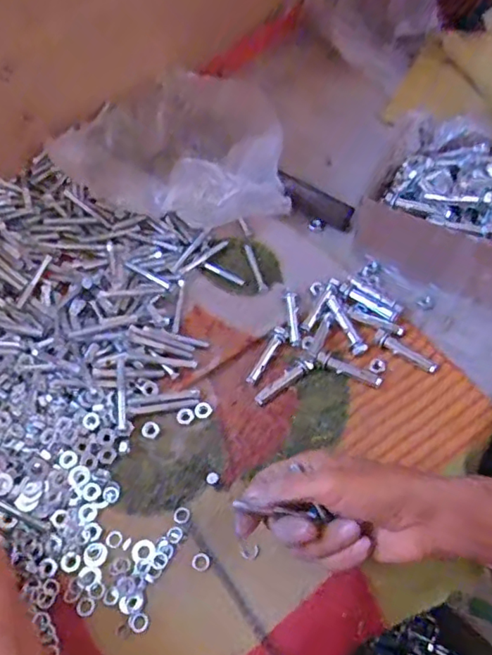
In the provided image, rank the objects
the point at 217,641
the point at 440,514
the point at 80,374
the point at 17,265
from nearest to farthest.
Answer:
the point at 440,514, the point at 217,641, the point at 80,374, the point at 17,265

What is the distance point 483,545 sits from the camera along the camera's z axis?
30.6cm

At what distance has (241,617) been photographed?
354mm

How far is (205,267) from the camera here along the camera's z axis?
517mm

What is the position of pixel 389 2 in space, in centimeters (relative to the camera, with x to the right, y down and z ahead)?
(16.4, -36.9, 64.1)

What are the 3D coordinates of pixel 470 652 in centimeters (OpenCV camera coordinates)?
(24.8, 36.0, 57.8)

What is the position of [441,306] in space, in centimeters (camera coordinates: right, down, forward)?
(17.2, -1.8, 47.8)

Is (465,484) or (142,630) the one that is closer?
(465,484)

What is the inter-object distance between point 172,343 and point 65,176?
224 mm

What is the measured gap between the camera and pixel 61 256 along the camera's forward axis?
0.521 meters

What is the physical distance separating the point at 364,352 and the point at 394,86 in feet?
1.199

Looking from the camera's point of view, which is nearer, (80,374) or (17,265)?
(80,374)

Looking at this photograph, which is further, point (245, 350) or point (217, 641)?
point (245, 350)

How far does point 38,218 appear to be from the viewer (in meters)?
0.549

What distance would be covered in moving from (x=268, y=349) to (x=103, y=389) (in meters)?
0.138

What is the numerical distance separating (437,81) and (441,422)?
0.394 meters

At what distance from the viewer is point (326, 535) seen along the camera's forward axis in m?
0.322

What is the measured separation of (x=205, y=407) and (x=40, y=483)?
13.5 cm

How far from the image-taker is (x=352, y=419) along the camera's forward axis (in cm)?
43.4

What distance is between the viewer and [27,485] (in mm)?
406

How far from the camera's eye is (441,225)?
45.4cm

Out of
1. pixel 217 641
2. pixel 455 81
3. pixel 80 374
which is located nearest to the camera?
pixel 217 641

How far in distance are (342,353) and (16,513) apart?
28.1 cm
